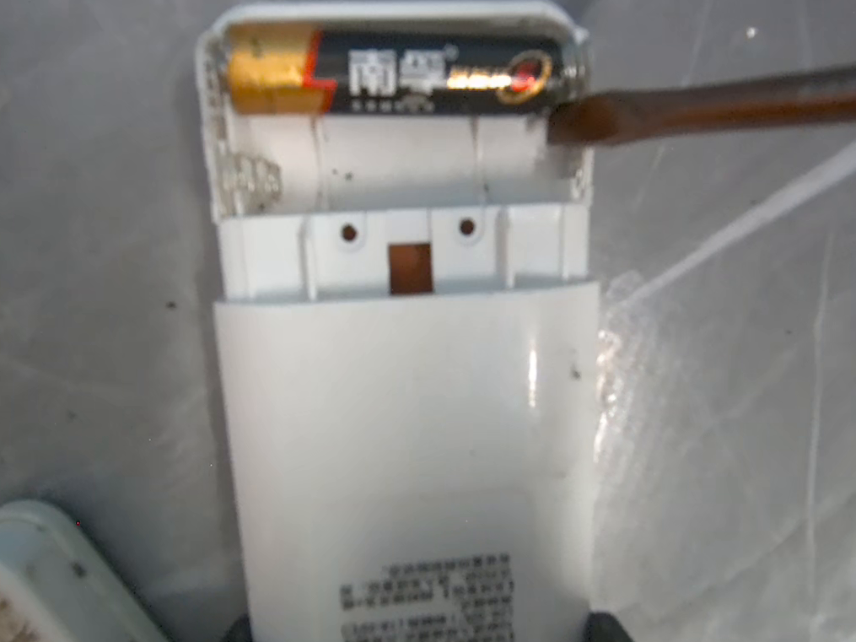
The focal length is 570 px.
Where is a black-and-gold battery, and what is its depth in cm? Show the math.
Pixel: (297, 66)
Opposite edges: (226, 68), (571, 70)
Size in the image = √((571 − 226)² + (70 − 68)²) = 345 px
Actual size ≈ 4.5 cm
Depth = focal length × actual size / size in the image = 570 × 4.5 / 345 = 7.4 cm
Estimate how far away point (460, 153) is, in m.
0.080
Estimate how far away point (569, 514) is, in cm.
8.3
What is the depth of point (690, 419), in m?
0.099
